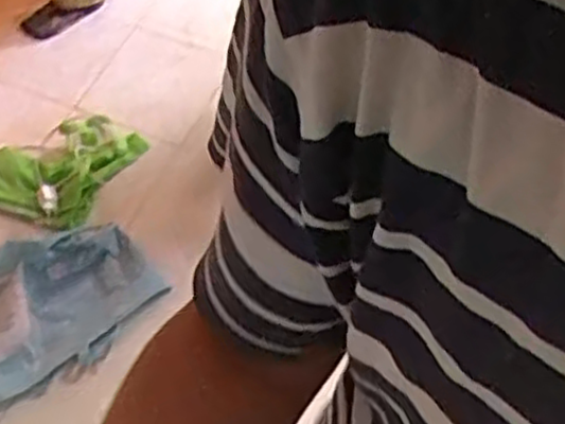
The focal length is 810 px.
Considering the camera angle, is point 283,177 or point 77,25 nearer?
point 283,177

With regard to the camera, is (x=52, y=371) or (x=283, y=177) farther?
(x=52, y=371)

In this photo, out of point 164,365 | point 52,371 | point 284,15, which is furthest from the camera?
point 52,371

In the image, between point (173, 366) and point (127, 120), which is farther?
point (127, 120)

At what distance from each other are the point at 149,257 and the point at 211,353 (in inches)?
54.32

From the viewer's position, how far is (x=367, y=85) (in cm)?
24.6

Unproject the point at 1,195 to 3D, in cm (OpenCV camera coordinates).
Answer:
(-66.1, -3.9, 192.6)

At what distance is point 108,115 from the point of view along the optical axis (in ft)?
6.646

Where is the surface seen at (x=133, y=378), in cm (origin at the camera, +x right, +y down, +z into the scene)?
(-8.2, 9.2, 44.5)

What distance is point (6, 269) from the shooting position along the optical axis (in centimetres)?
176.1

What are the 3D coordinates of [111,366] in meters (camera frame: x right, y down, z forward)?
(-0.354, 0.321, 1.689)

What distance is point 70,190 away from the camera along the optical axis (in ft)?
6.223

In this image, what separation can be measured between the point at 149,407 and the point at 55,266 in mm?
1393

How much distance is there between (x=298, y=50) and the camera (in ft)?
0.860

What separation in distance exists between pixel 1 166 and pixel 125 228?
36.9cm

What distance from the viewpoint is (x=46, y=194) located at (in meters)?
1.875

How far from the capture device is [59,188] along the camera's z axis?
1896mm

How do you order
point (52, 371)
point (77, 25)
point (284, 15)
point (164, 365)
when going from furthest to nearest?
1. point (77, 25)
2. point (52, 371)
3. point (164, 365)
4. point (284, 15)

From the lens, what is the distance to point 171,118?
2.036 meters

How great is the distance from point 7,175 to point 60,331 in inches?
19.58

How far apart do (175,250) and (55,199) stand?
313 mm

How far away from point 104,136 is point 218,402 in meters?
1.600

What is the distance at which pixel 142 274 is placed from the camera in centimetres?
177.0
